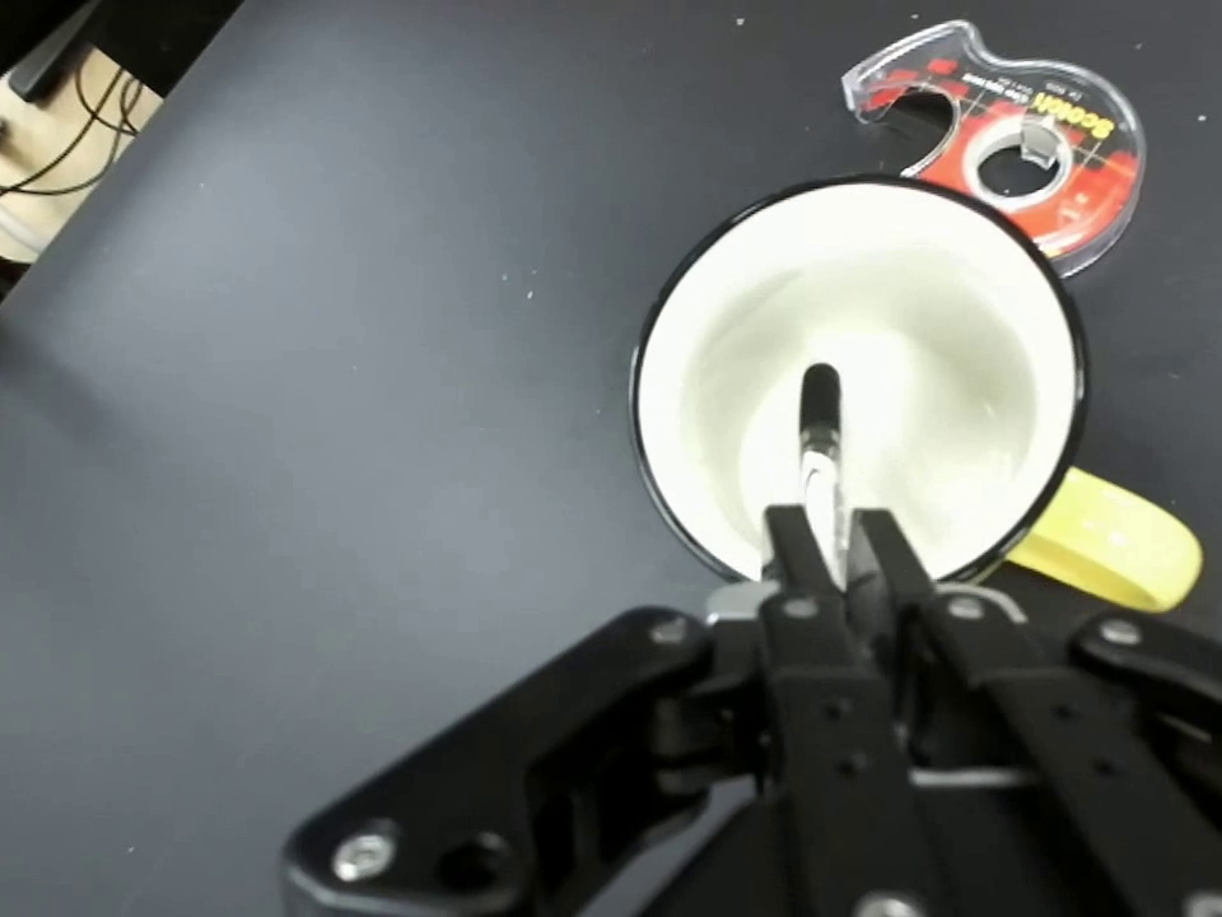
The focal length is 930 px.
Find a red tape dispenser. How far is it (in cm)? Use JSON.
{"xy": [1069, 166], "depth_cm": 26.3}
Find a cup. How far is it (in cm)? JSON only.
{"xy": [726, 343], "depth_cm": 21.2}
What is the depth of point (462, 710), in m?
0.301
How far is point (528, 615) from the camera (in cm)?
30.1
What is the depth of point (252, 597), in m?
0.335
